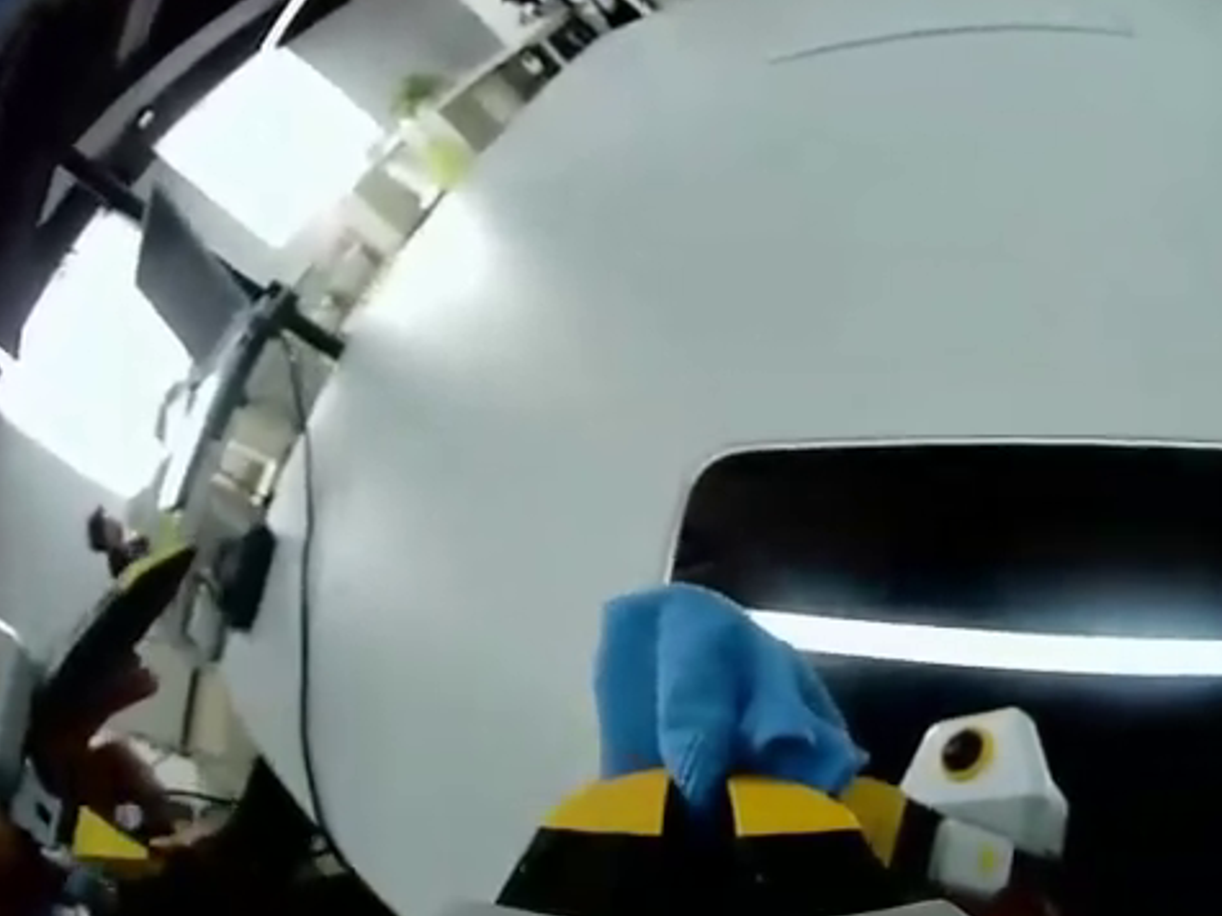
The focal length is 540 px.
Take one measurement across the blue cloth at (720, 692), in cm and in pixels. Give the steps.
Real size: about 5.2 cm
Edge pixels: (596, 704), (819, 683)
Size in the image = sqrt((819 - 596)^2 + (704 - 683)^2) = 224 px
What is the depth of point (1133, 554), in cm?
9.6
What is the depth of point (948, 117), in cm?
18.9
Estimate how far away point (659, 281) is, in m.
0.235
